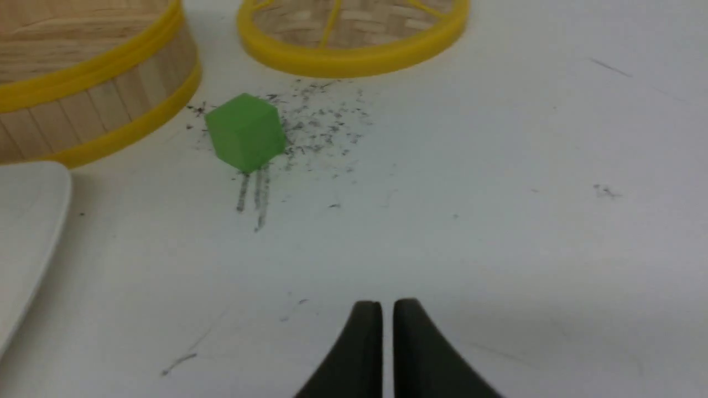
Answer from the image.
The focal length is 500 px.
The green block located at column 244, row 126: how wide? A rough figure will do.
5 centimetres
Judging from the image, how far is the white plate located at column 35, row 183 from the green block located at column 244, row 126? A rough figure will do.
13 centimetres
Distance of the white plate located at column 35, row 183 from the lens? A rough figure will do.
31 centimetres
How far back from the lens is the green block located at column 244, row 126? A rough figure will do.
31 centimetres
